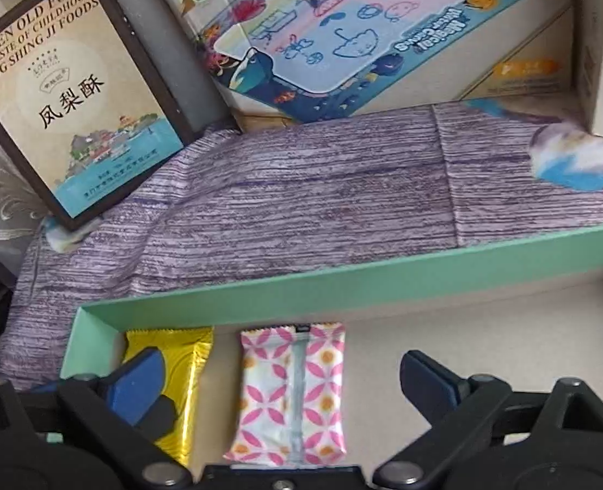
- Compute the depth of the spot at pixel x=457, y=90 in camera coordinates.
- 305 mm from the camera.
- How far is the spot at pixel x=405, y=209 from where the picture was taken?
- Estimated at 267 mm.
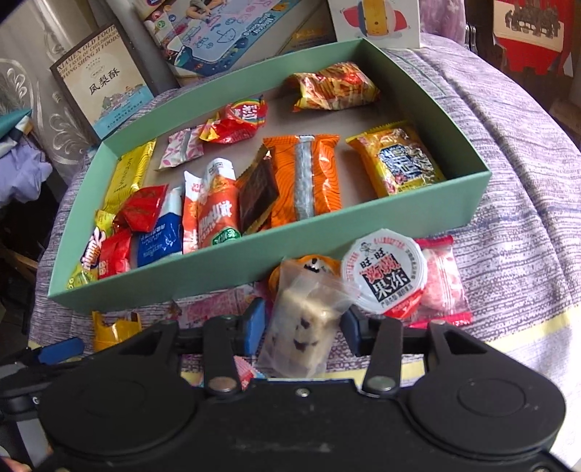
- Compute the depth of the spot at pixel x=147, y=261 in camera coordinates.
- 209 mm from the camera.
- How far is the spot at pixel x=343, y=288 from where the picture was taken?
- Estimated at 141 mm.
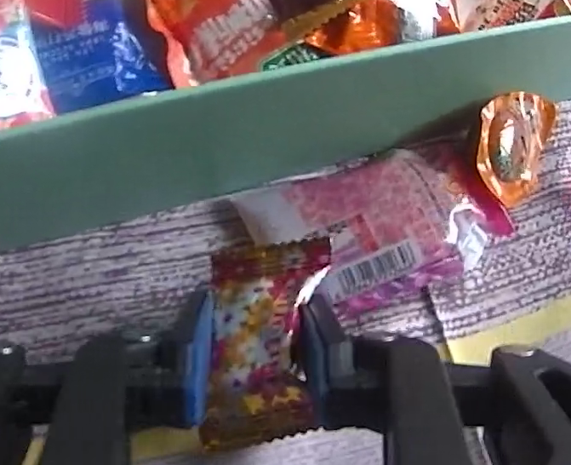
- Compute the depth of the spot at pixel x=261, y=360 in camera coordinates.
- 138 mm from the camera.
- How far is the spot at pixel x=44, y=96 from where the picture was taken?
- Estimated at 173 mm.
